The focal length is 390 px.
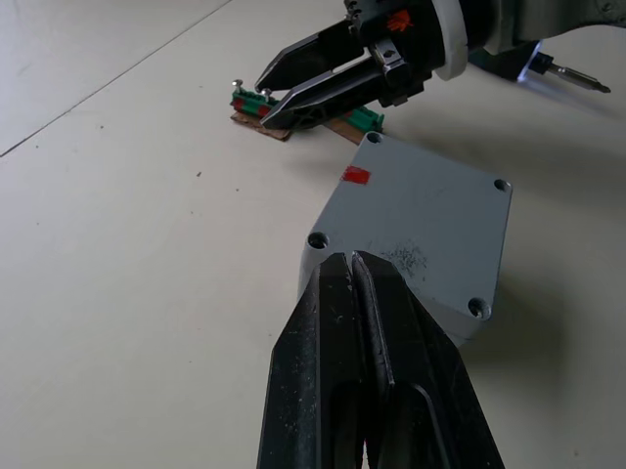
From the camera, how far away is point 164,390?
6.53 inches

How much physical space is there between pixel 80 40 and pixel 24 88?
0.068m

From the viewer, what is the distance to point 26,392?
0.159m

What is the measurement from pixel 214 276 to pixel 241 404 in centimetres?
6.5

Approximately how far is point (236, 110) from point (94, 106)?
0.317 feet

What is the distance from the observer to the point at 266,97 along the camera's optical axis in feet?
0.849

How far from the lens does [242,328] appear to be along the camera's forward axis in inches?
7.27

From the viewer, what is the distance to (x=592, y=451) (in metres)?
0.170

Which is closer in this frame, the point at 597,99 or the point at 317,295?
the point at 317,295

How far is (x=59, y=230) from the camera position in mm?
204

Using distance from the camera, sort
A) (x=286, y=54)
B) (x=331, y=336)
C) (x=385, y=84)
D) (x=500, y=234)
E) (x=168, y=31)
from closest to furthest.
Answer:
(x=331, y=336) → (x=500, y=234) → (x=385, y=84) → (x=286, y=54) → (x=168, y=31)

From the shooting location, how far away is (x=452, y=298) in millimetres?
140

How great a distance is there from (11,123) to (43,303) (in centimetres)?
13.9

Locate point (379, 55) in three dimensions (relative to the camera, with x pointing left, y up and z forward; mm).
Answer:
(-32, 88, 189)

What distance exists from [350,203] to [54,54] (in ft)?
0.917

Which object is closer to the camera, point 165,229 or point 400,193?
point 400,193

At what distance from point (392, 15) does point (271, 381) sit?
0.185 metres

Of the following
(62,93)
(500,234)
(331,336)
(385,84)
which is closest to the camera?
(331,336)

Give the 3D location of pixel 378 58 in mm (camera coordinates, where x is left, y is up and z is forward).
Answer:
(-32, 88, 191)

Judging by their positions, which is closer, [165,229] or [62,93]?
[165,229]

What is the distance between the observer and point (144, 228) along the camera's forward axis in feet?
0.692

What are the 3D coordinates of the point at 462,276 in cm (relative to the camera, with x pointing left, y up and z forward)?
(-5.6, -1.6, 14.6)

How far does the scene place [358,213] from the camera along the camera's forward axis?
6.27 inches
